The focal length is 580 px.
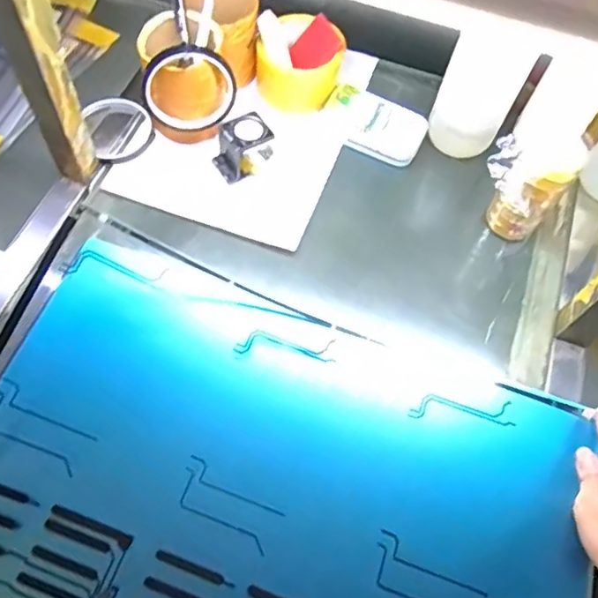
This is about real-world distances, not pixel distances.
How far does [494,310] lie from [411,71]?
327 millimetres

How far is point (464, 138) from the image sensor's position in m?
0.612

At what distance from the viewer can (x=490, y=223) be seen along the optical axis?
592 millimetres

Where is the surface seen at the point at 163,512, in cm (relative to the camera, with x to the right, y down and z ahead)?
(-10.4, 16.3, 44.4)

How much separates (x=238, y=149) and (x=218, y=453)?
0.282 m

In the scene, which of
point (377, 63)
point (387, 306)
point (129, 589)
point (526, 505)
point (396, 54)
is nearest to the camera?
point (129, 589)

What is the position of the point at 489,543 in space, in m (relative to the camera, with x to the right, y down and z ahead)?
(0.146, 0.187, 0.452)

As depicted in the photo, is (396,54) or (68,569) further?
(396,54)

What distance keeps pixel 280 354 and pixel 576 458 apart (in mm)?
257

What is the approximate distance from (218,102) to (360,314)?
258 mm

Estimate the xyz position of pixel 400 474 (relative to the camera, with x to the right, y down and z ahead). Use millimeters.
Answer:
(82, 142, 474)

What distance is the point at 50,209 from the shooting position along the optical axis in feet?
1.866

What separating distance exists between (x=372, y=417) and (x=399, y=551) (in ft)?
0.341

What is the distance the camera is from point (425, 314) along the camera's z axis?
55.3 centimetres

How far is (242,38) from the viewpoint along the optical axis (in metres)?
0.589

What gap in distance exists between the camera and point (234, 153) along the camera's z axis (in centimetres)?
55.2

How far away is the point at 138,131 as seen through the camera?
614mm

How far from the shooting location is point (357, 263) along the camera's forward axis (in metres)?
0.575

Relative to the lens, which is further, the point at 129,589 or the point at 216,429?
the point at 216,429

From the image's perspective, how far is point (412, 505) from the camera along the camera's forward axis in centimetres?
46.4

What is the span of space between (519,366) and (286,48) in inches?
16.05

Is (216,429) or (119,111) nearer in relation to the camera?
(216,429)

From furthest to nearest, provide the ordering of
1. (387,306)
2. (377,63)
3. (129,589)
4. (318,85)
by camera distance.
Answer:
(377,63) > (318,85) > (387,306) > (129,589)
